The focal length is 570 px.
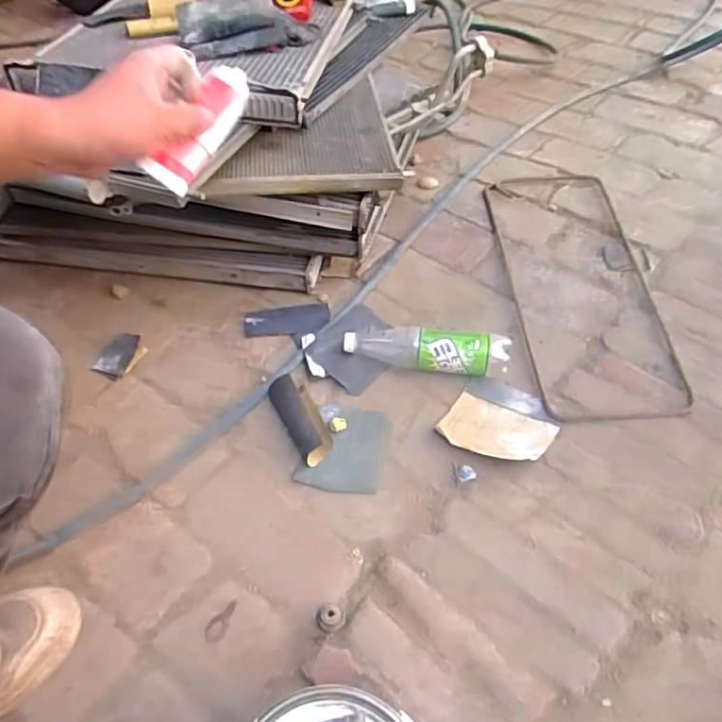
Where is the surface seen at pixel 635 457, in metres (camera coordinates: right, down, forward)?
(0.353, 0.125, 0.749)

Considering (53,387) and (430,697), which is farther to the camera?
(430,697)

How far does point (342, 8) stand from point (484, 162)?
391mm

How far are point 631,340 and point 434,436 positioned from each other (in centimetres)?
34.3

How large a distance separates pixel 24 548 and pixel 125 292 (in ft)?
1.51

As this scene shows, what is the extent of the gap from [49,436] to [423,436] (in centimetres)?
48.5

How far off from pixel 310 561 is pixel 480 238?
2.114 ft

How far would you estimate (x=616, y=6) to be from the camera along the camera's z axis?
1.71 metres

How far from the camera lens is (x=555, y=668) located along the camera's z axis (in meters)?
0.59

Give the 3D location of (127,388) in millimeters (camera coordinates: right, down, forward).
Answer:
(-352, 42, 853)

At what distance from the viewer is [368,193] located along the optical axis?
0.81 m

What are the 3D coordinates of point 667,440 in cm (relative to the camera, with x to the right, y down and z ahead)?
(40.1, 10.4, 76.3)

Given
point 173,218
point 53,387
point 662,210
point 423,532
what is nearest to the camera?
point 53,387

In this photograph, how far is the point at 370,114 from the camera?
906 mm

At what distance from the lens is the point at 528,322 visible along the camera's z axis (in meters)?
0.93

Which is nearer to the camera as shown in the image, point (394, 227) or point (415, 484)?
point (415, 484)

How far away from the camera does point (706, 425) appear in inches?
30.52

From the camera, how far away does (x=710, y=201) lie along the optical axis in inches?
42.66

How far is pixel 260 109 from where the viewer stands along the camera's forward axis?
0.75m

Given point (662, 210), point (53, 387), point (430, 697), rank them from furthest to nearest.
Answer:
point (662, 210), point (430, 697), point (53, 387)

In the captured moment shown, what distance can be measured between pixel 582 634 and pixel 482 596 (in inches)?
4.22

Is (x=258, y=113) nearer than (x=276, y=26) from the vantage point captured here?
Yes

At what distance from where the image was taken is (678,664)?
1.964 feet
